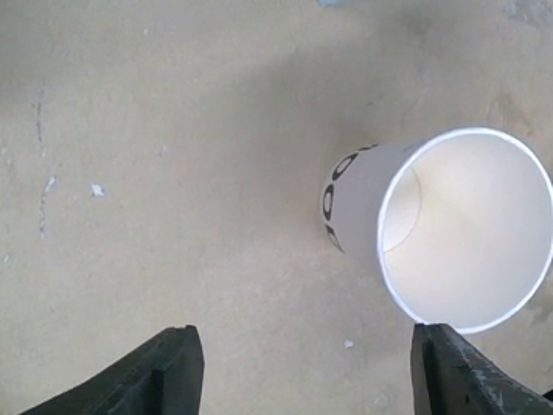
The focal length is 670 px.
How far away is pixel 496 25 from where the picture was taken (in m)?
0.389

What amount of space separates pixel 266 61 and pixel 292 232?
9.3 cm

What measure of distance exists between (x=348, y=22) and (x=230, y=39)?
0.217 feet

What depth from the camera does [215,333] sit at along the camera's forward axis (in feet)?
1.206

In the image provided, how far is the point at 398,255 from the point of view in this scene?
375mm

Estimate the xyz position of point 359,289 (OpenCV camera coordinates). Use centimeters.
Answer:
(4.9, 4.8, 38.8)

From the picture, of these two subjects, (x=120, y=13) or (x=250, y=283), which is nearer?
(x=120, y=13)

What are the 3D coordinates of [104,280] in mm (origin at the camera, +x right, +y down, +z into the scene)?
(-86, 37, 348)

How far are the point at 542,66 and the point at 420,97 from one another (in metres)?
0.087

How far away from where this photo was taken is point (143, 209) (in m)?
0.349

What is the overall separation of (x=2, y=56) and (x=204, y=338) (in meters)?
0.171

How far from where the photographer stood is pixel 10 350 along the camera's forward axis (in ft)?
1.117

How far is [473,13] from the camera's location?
38.4cm

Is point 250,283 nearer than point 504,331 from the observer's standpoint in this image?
Yes

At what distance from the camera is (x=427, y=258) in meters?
0.352

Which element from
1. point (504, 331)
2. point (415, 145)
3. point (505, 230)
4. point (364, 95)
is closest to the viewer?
point (415, 145)

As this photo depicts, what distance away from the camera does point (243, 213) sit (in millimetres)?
363

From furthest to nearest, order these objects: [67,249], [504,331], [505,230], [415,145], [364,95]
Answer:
[504,331] → [364,95] → [67,249] → [505,230] → [415,145]

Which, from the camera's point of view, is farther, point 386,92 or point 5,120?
point 386,92

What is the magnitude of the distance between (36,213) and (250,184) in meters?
0.107

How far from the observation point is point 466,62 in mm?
387

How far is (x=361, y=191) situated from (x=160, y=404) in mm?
193

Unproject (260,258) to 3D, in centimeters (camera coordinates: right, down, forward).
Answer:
(-0.8, 2.8, 36.9)
